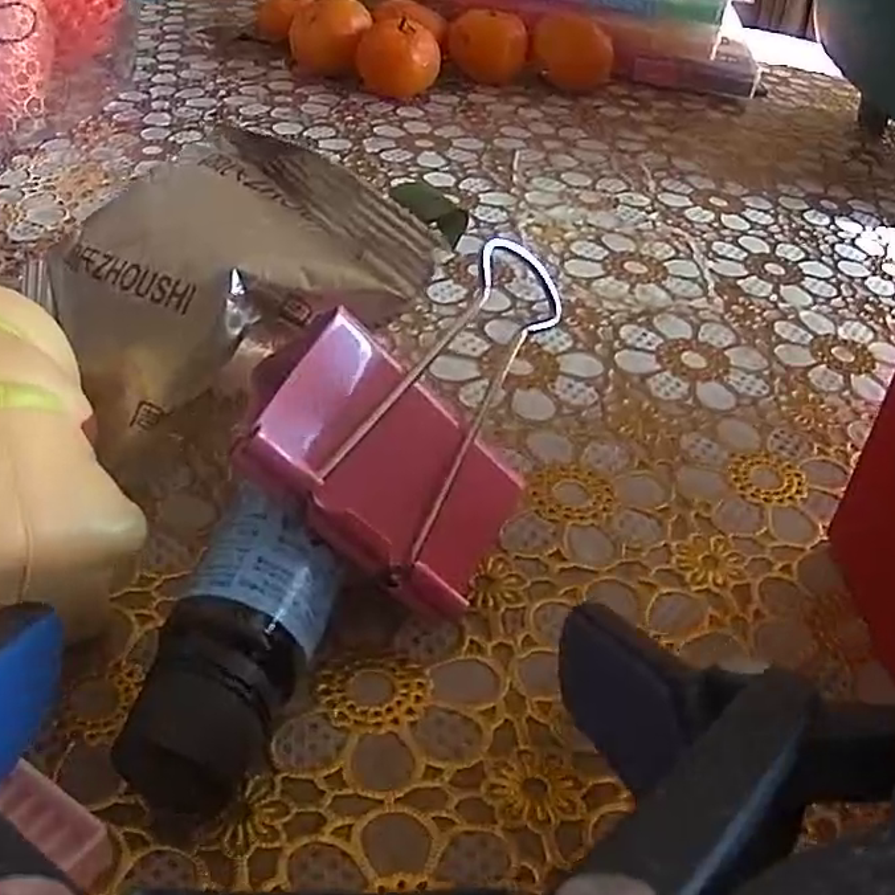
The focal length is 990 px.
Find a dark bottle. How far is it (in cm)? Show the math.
Position in the image: (241, 640)
Endpoints: (163, 628), (293, 691)
Apparent size = √((293 - 163)² + (691 - 628)²) = 144 px
Actual size ≈ 2.3 cm
Depth = focal length × actual size / apparent size = 990 × 2.3 / 144 = 15.8 cm
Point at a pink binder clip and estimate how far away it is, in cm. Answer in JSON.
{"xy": [380, 466], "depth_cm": 16.9}
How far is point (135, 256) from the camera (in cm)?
21.4
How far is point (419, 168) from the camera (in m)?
0.341
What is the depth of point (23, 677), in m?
0.114
